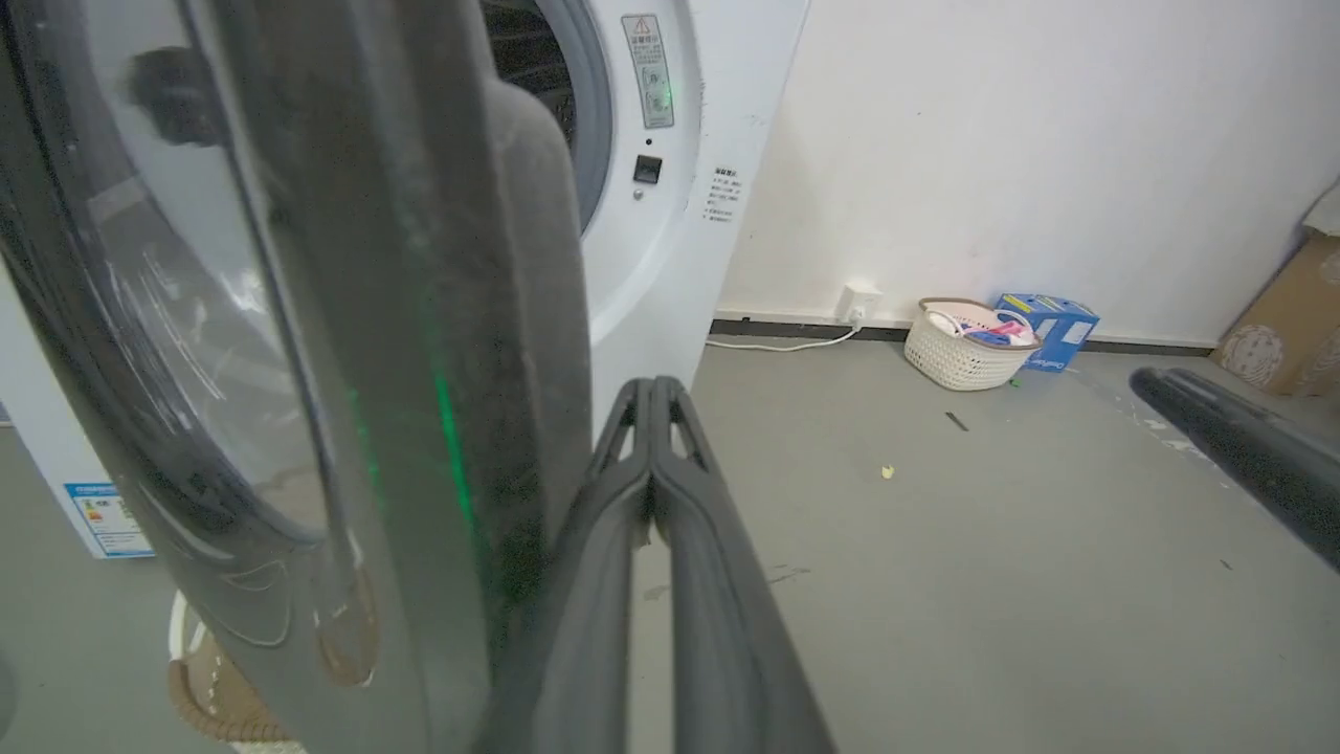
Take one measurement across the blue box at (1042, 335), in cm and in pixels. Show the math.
True size ≈ 21.6 cm
Endpoints: (1038, 369), (1048, 296)
Size in the image = sqrt((1048 - 1038)^2 + (369 - 296)^2) = 74 px
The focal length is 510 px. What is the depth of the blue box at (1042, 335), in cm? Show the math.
Distance = focal length * true size / size in the image = 510 * 21.6 / 74 = 148.9 cm
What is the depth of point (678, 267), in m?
0.481
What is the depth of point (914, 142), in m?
1.088
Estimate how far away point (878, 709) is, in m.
0.582
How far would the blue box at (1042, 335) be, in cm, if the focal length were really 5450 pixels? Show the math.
Distance = focal length * true size / size in the image = 5450 * 21.6 / 74 = 1590.8 cm
